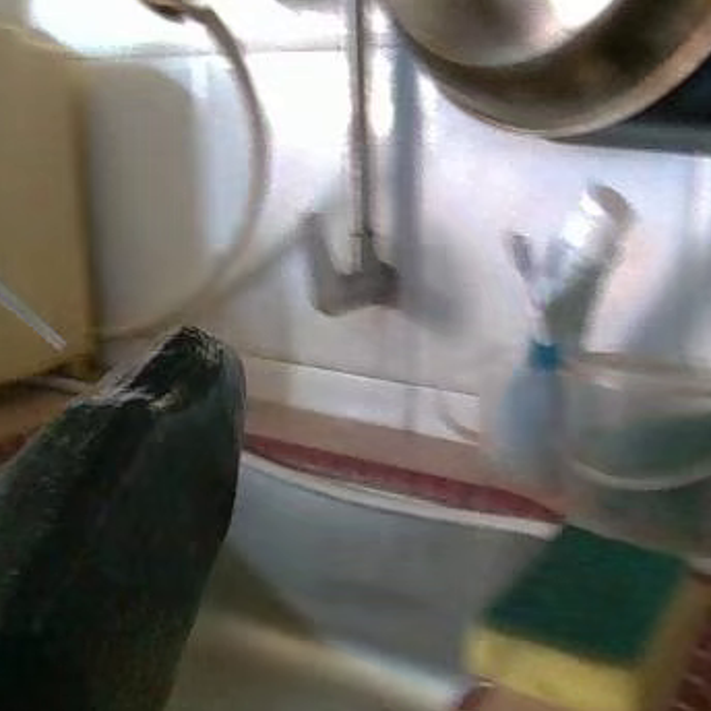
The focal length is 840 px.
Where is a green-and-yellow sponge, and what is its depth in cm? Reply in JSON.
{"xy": [592, 633], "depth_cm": 33.0}
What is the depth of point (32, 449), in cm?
7.0
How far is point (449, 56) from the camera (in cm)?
48.2
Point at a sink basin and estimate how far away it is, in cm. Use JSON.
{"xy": [319, 664], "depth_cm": 57.2}
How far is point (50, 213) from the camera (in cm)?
66.9
